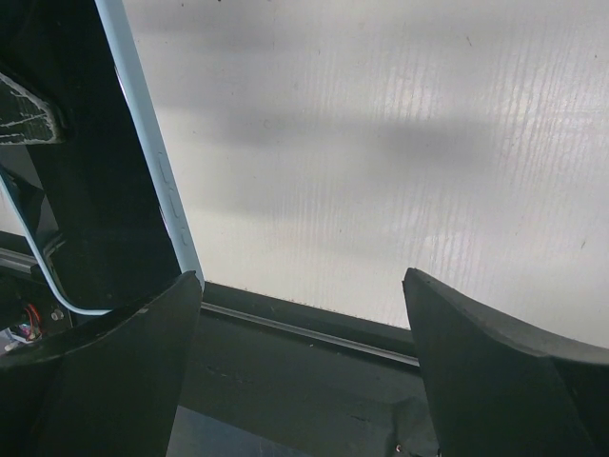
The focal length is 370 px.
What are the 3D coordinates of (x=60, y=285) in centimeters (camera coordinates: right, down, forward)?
(-11.1, 2.3, 16.6)

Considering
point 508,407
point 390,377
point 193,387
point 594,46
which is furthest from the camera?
point 193,387

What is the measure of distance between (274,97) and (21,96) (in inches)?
6.42

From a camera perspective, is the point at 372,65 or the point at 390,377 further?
the point at 390,377

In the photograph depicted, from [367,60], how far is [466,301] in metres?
0.179

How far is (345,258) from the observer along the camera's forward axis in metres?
0.284

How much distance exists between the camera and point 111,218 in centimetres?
14.7

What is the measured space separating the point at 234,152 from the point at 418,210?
14.4 centimetres

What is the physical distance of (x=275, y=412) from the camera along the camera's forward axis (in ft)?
1.180

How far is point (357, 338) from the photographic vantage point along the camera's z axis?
305 millimetres

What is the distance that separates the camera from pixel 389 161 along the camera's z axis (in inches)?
9.77

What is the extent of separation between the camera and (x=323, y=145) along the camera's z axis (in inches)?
10.28

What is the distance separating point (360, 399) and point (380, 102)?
24.1cm

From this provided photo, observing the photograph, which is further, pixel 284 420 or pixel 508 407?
pixel 284 420

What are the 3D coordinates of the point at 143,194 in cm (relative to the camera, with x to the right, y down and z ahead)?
(-6.1, -1.5, 13.9)

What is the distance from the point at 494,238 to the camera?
240 millimetres

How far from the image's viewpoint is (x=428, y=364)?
118 mm

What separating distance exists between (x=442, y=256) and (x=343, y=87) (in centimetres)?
13.2

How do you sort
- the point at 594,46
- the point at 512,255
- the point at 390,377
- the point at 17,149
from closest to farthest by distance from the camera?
the point at 17,149, the point at 594,46, the point at 512,255, the point at 390,377

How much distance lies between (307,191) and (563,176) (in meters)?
0.162

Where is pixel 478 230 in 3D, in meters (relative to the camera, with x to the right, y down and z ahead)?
(0.113, -0.002, 0.242)

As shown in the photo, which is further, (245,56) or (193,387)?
(193,387)

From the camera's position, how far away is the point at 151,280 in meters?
0.155
